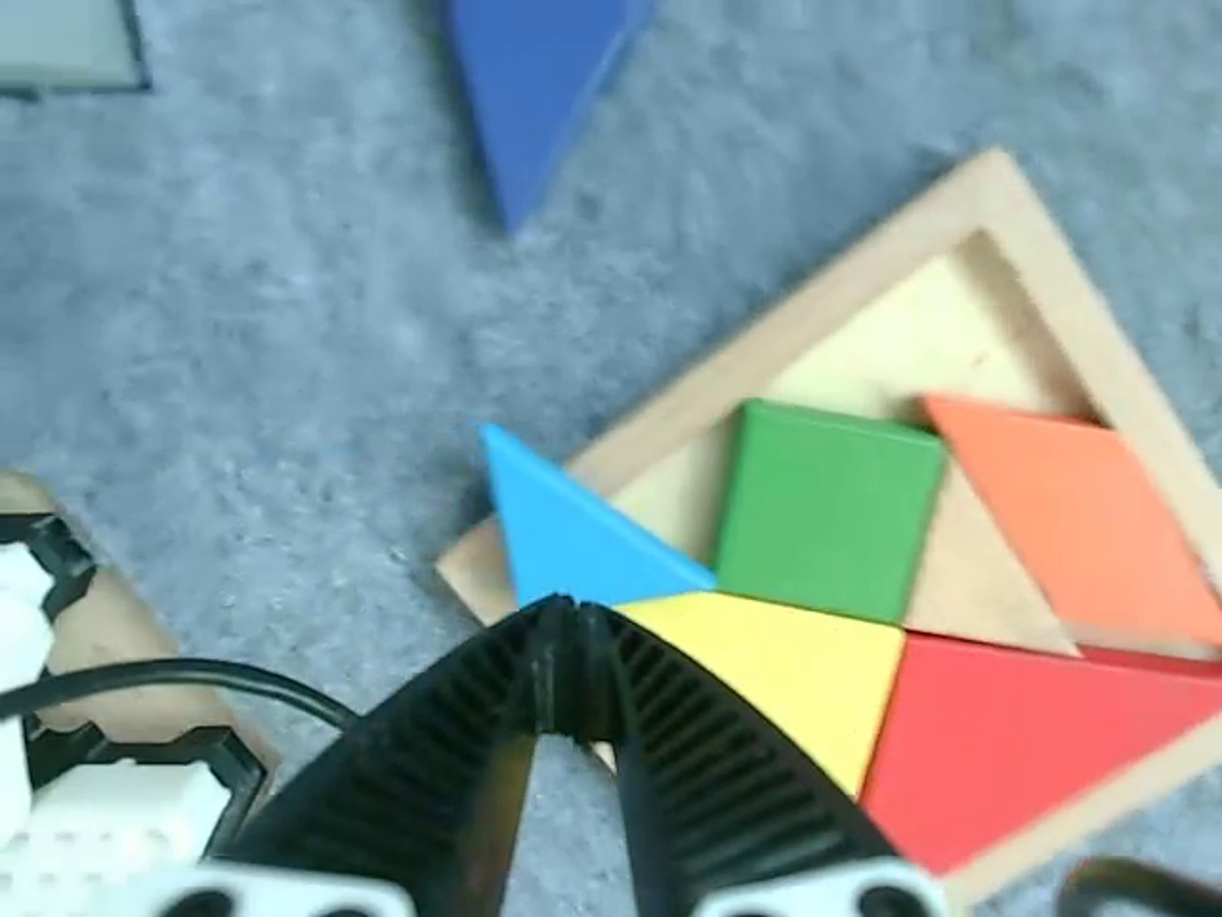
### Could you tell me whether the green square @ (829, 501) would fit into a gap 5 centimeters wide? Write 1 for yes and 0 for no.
1

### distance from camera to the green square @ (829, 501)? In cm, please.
14.9 centimeters

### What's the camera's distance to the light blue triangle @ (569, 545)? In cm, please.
14.8 centimeters

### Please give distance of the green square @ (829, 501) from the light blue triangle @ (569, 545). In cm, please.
4.6 centimeters

